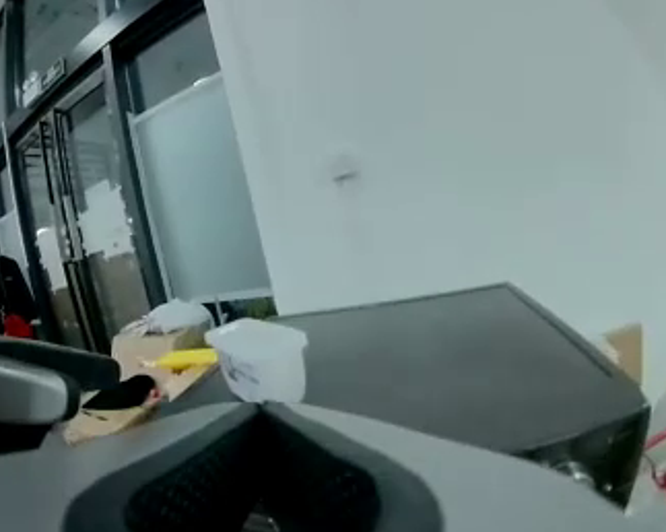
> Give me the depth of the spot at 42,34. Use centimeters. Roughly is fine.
Around 162 cm.
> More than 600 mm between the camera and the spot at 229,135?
Yes.
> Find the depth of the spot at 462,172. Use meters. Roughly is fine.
Around 0.98 m.
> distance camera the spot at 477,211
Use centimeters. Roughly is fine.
Around 100 cm.
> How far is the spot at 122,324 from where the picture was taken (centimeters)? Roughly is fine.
Around 192 cm.
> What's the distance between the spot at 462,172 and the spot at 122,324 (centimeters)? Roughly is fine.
Around 228 cm.
